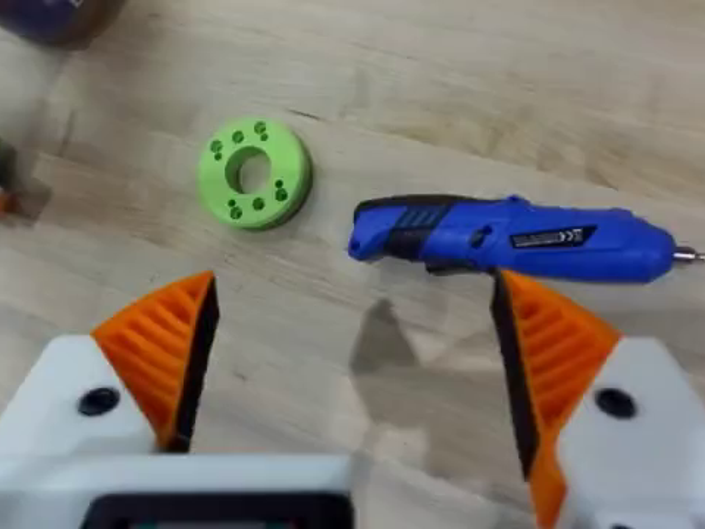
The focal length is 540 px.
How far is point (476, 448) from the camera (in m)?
0.366
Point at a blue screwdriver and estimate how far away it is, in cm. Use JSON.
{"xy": [461, 234], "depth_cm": 34.9}
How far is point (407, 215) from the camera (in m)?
0.361
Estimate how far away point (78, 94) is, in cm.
48.4
